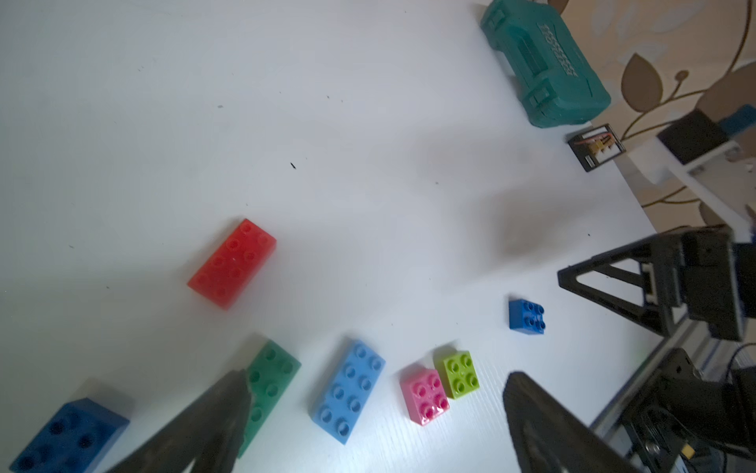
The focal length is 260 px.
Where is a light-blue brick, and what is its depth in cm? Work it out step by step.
Location: (347, 393)
Endpoints: (330, 381), (366, 400)
Size in the image = √((366 − 330)² + (400 − 381)²) = 41 px
True size ≈ 3.2 cm
Distance = focal length × true size ÷ size in the image = 260 × 3.2 ÷ 41 = 20.3 cm
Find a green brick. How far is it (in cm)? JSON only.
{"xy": [270, 380], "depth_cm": 18.9}
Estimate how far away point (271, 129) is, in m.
0.278
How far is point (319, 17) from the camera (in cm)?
35.9
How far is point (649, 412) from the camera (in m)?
0.328
